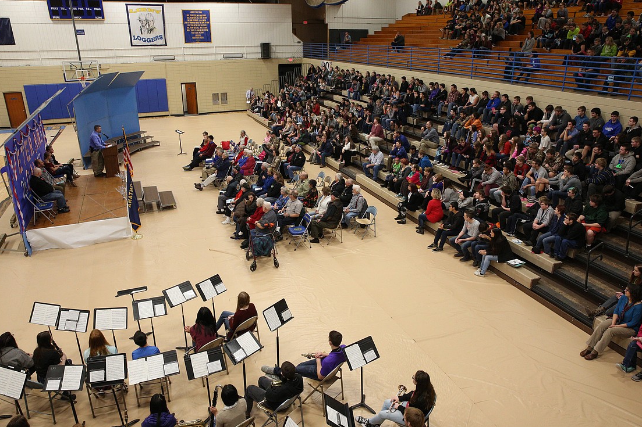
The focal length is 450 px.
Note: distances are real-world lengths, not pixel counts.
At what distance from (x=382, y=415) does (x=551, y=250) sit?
515 cm

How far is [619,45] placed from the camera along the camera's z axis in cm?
1184

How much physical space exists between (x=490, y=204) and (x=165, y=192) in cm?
914

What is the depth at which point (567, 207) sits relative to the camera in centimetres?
854

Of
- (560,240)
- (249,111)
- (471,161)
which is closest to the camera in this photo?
(560,240)

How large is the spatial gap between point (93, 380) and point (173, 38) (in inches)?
1014

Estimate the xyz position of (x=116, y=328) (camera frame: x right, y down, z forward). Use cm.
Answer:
(-266, 150, 580)

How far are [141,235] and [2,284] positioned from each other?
2936 mm

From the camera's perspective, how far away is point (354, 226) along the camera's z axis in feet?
37.5

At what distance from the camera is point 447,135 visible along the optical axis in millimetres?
12819

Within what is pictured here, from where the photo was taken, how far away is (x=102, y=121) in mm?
17725

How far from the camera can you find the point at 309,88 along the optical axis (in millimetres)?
24470

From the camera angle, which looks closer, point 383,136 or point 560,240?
point 560,240

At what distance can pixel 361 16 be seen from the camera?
30.0 meters

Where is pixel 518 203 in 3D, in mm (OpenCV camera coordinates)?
(4125, -205, 9313)

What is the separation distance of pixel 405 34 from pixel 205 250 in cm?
1948

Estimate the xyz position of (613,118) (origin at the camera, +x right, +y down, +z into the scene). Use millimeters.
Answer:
(6501, -2109, 9917)

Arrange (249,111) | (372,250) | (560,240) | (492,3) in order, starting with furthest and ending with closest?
(249,111) → (492,3) → (372,250) → (560,240)

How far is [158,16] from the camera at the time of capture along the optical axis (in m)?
25.9

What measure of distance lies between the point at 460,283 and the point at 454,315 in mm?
1172

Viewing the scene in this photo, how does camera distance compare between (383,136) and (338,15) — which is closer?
(383,136)

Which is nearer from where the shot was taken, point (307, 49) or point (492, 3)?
point (492, 3)

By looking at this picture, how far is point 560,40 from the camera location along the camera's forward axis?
47.0 ft
